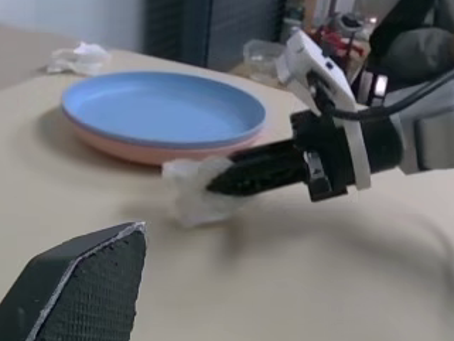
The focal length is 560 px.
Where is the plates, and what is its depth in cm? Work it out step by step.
Position in the image: (164, 112)
Edge pixels: (67, 118), (265, 118)
Apparent size = 265 - 67 = 198 px
Actual size: about 18.6 cm
Distance = focal length * actual size / apparent size = 560 * 18.6 / 198 = 52.6 cm
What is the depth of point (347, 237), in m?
0.434
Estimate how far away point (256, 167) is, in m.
0.398
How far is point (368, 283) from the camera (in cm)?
38.2
